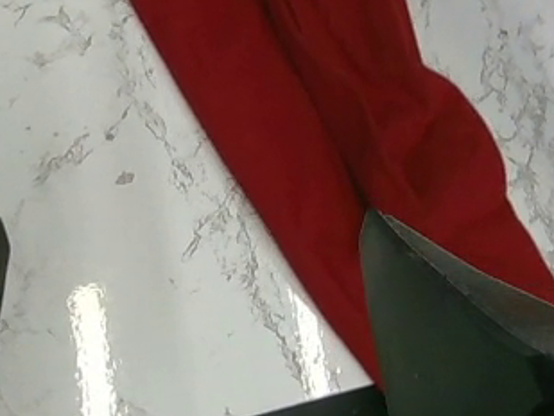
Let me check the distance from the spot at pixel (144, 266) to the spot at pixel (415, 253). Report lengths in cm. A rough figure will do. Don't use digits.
Twenty-eight centimetres.
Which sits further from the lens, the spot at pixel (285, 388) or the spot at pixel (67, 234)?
The spot at pixel (285, 388).
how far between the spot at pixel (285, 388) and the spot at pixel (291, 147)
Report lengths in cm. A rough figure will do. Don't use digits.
Fourteen centimetres.
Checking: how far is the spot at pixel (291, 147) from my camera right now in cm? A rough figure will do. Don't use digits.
Forty-three centimetres.
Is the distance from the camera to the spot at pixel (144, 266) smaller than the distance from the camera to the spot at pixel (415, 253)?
No.
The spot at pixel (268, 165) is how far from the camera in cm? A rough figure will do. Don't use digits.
Forty-two centimetres.
